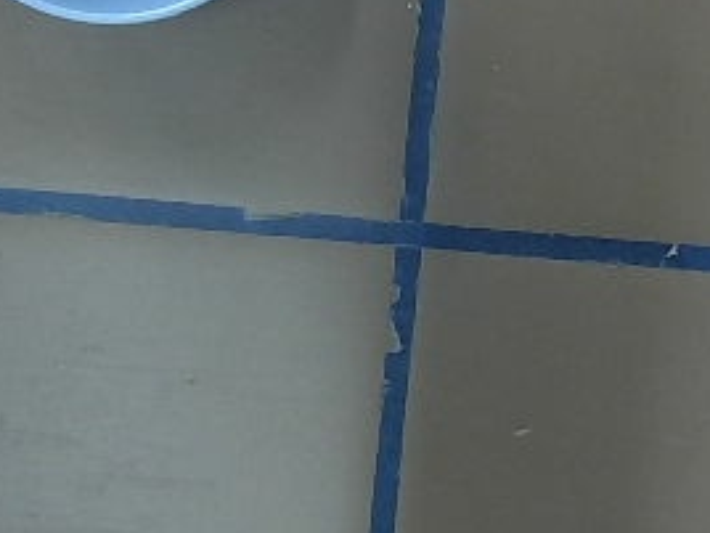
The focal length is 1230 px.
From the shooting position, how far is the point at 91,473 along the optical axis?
482mm

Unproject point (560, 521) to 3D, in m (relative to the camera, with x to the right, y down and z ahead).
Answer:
(0.081, 0.100, 0.484)

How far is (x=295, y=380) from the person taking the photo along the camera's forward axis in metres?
0.478

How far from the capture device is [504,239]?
47.2 centimetres

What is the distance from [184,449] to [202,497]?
2.0 centimetres

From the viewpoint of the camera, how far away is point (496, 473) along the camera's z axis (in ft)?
1.581

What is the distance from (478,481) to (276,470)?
0.260 ft

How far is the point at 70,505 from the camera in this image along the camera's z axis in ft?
1.586

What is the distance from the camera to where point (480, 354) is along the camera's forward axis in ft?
1.564

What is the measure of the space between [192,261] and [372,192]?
0.074 metres

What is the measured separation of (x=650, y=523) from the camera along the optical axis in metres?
0.484

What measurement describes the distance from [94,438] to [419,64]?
19.2cm

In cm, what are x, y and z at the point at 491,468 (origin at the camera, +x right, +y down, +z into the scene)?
(5.4, 7.9, 48.2)

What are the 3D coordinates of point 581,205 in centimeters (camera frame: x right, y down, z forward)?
(8.7, -2.3, 47.0)

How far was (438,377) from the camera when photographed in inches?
18.80

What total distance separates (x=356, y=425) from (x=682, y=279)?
13.8cm

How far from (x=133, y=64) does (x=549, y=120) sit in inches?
6.25

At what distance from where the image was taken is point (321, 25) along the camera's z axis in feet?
1.517
